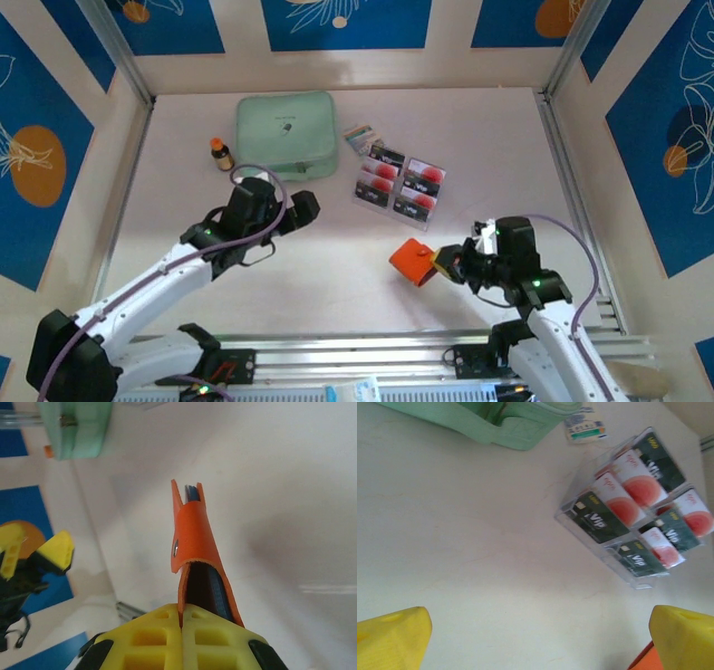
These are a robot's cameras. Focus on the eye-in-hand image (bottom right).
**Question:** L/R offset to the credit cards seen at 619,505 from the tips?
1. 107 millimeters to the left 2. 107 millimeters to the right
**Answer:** 2. 107 millimeters to the right

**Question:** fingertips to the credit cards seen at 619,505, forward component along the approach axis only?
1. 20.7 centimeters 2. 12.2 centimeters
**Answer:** 1. 20.7 centimeters

